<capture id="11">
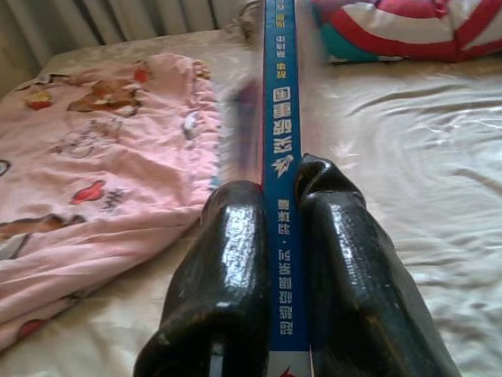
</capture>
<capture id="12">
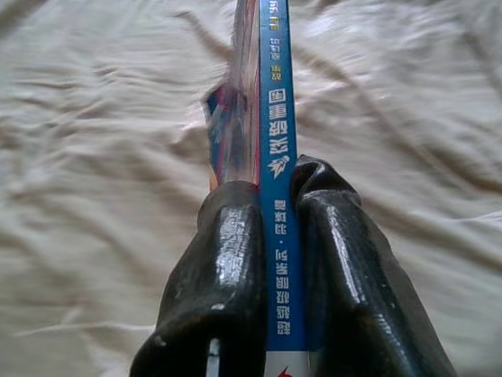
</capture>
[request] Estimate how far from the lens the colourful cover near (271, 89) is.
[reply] 0.103 metres
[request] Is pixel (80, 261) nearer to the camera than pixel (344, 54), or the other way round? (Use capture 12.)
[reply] pixel (80, 261)
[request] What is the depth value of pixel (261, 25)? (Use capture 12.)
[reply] 0.115 metres
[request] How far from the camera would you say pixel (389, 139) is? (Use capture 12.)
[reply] 0.317 metres
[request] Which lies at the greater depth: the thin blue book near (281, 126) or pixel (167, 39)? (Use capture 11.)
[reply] pixel (167, 39)
